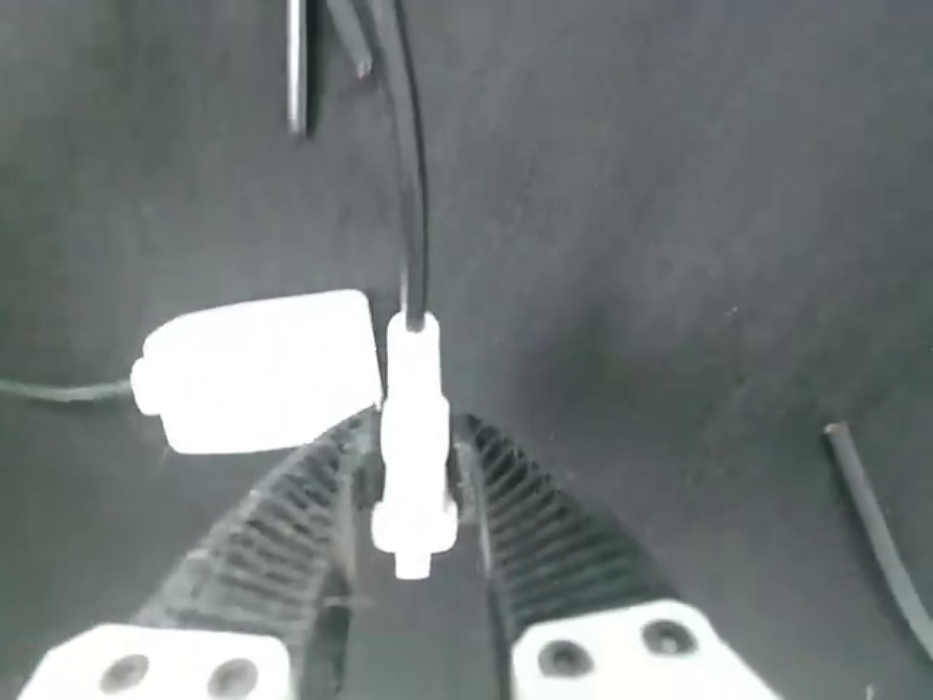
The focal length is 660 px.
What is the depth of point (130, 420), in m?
0.174
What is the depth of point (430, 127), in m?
0.155
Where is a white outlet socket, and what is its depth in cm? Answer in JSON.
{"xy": [257, 371], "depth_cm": 16.5}
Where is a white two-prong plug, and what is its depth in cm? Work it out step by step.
Location: (411, 457)
Edge pixels: (414, 330), (414, 579)
Size in the image = 579 - 330 = 249 px
Real size ~ 4.8 cm
Depth = focal length * real size / size in the image = 660 * 4.8 / 249 = 12.7 cm
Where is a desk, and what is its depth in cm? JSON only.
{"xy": [687, 220], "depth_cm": 16.0}
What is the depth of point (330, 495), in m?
0.103
